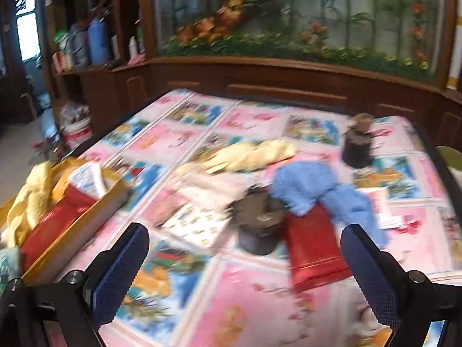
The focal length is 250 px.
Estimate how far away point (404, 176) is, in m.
0.368
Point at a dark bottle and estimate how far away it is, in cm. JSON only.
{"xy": [358, 143], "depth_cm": 38.7}
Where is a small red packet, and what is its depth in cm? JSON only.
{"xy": [312, 251], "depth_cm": 25.3}
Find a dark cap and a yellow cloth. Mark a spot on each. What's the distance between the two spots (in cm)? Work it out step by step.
Dark cap: pixel (260, 232), depth ~ 24.7 cm
Yellow cloth: pixel (253, 155), depth ~ 39.2 cm
Difference across the image ~ 7.9 cm
Depth difference = 39.2 - 24.7 = 14.5 cm
Total distance = sqrt(difference across the image**2 + depth difference**2) = sqrt(7.9**2 + 14.5**2) = 16.5 cm
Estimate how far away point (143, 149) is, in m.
0.472
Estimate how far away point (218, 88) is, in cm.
137.4
